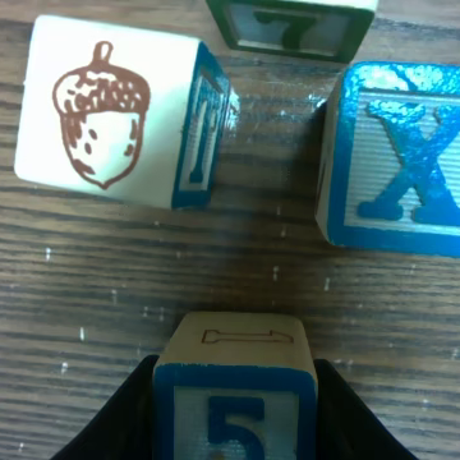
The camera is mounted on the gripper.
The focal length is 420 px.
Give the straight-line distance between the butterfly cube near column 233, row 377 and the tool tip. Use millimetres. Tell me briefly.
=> Approximately 22 millimetres.
